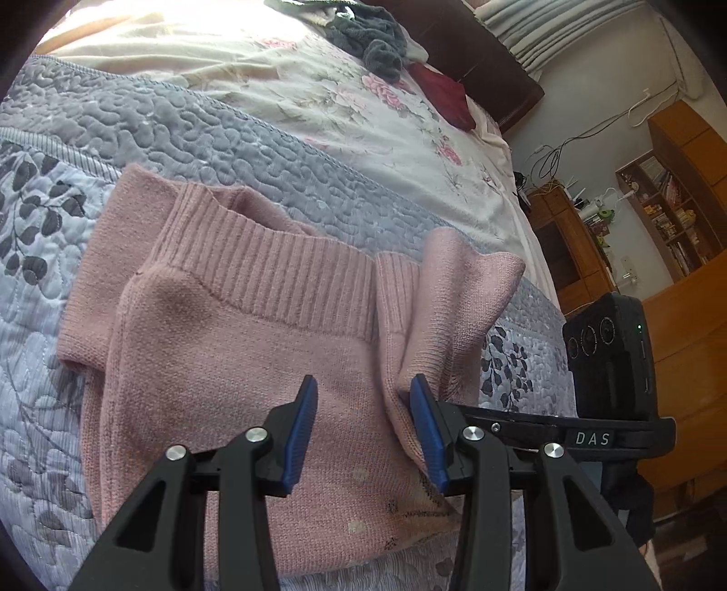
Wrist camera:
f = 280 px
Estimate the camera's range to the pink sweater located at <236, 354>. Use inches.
6.3 inches
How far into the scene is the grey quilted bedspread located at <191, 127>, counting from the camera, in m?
0.202 meters
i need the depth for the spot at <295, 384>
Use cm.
18.2 centimeters
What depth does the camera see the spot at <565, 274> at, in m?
1.601 meters
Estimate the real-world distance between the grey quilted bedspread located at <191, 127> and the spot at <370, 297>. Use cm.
25.9 centimeters
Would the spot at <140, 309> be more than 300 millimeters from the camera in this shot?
No
